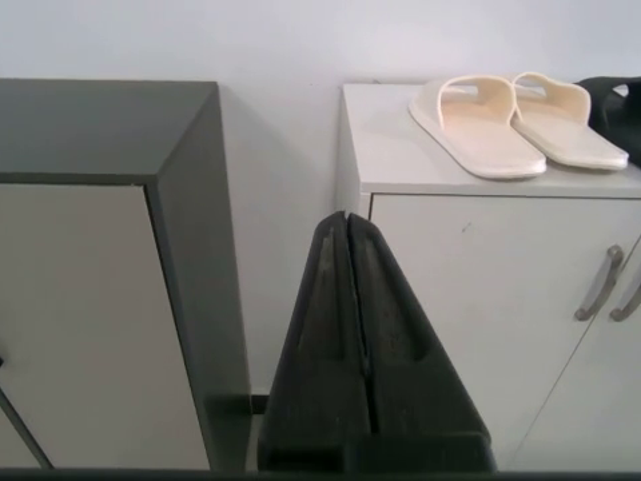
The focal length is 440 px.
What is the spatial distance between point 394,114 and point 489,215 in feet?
0.61

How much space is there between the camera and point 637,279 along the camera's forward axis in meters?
0.46

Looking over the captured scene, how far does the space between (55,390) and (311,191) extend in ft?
1.52

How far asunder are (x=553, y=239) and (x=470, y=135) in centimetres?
12.8

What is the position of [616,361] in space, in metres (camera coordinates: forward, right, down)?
(0.540, 0.363, 0.149)

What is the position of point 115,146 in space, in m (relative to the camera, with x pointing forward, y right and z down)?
(0.412, -0.196, -0.090)

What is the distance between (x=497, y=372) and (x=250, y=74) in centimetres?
51.2

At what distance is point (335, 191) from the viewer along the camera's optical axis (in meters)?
0.73

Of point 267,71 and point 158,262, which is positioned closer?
point 158,262

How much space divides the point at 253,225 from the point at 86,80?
13.00 inches

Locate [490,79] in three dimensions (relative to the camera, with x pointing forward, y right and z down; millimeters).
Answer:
(456, 175, -166)

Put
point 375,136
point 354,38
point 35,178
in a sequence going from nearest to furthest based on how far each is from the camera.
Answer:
point 35,178
point 375,136
point 354,38

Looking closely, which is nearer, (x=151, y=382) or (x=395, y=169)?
(x=395, y=169)

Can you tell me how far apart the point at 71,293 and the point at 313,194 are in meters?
0.40

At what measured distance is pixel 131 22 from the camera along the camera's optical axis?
0.56 m

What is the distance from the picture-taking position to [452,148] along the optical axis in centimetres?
42.1

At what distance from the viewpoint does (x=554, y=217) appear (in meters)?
0.40

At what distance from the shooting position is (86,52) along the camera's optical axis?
1.912ft

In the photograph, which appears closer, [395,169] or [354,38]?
[395,169]

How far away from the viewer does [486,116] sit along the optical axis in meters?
0.47

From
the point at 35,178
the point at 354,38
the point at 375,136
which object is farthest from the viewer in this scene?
the point at 354,38

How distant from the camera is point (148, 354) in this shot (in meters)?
0.50

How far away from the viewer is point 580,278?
452 mm
